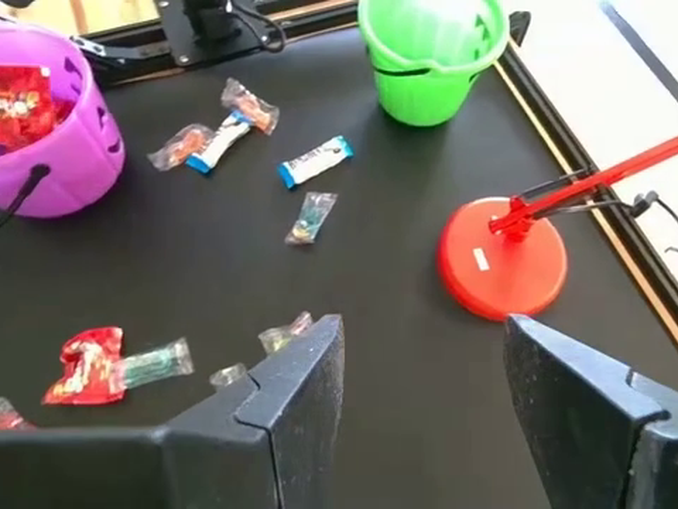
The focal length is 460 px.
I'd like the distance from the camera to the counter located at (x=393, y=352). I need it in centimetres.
48.5 centimetres
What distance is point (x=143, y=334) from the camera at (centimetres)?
49.7 centimetres
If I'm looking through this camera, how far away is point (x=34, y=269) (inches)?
20.8 inches
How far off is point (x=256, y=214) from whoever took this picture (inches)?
21.7 inches
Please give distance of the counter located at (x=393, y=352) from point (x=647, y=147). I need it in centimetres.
167.9 centimetres
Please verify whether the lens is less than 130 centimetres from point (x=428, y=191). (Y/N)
Y
